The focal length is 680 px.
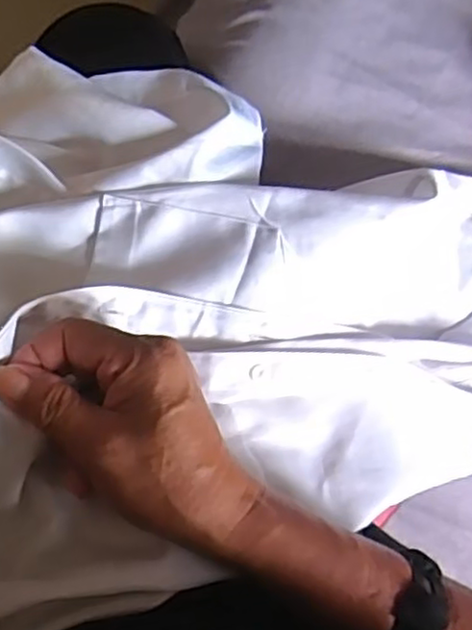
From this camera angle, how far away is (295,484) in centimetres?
38.3

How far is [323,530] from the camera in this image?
0.315 meters

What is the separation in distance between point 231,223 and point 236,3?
0.232 metres

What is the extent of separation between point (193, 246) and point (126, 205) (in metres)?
0.045

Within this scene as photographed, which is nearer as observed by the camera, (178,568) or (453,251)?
(178,568)

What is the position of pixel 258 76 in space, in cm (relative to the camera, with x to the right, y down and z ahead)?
(1.3, -17.5, 52.2)

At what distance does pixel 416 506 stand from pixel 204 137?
0.340 meters

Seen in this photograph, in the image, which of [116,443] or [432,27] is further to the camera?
[432,27]

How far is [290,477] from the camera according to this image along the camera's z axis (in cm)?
38.3

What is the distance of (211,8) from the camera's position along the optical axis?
0.547 meters

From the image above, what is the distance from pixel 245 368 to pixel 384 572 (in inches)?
4.99

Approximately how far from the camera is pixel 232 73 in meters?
0.523

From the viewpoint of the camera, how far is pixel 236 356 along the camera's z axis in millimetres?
378

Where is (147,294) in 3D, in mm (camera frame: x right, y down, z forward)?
(-49, -10, 366)

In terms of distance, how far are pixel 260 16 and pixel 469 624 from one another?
428mm

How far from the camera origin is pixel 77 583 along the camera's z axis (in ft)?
0.979

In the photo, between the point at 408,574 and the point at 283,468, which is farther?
the point at 283,468

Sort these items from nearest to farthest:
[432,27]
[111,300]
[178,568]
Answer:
[178,568]
[111,300]
[432,27]

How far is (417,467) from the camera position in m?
0.447

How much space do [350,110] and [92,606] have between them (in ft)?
1.324

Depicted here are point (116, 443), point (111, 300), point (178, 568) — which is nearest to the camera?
point (116, 443)

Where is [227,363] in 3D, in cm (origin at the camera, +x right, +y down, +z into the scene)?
(-0.6, 2.8, 37.6)

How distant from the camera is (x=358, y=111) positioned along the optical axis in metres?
0.541
